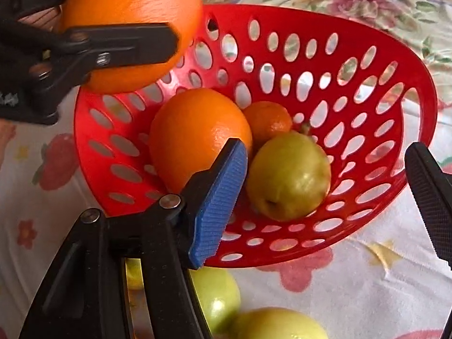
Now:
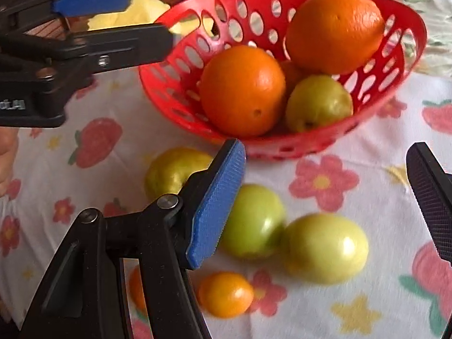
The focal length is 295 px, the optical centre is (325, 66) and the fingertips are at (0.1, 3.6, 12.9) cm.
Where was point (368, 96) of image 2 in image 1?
[353, 164]
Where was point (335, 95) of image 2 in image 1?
[305, 168]
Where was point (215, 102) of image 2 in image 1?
[166, 152]
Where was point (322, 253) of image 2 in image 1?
out of view
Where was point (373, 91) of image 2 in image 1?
[360, 158]
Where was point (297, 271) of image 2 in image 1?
out of view
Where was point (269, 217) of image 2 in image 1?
[221, 301]
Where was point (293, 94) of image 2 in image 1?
[257, 157]
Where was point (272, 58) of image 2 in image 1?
[239, 101]
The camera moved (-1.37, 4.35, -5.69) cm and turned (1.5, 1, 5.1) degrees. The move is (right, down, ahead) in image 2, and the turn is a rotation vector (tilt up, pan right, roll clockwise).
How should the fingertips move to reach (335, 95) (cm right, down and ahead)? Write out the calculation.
Same point in image 1: (305, 168)
Lens distortion: small
With the camera's turn undone = (305, 168) rotated by (-1.5, -1, -5.1) degrees = (309, 178)
Disparity in y = 178 - 95 = 83 px
Pixels from centre = 178 - 66 = 112 px
Depth = (focal length * move down - pixels from centre * move ahead) / disparity = (295 * 4.35 - 112 * (-5.69)) / 83 = (1283.25 - (-637.28)) / 83 = 1920.53 / 83 = 23.1 cm
Right of the camera = (x - centre x) * depth / focal length = (335 - 325) * 23.1 / 295 = 0.8 cm
Down from the camera = (y - centre y) * depth / focal length = (95 - 66) * 23.1 / 295 = 2.3 cm
From the fingertips = (right, down, depth) - fingertips = (0.8, 2.3, 23.1) - (0.1, 3.6, 12.9) = (0.7, -1.3, 10.2) cm
Between the fingers? no
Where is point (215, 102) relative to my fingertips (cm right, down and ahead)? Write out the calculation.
Same point in image 1: (166, 152)
Lens distortion: too large to triangulate
Depth by eye ≈ 22.8 cm
Right of the camera ≈ -9.0 cm
Down from the camera ≈ 2.9 cm
From the fingertips = (right, down, depth) - fingertips = (-9.0, 2.9, 22.8) - (0.1, 3.6, 12.9) = (-9.1, -0.7, 9.9) cm
Between the fingers? no
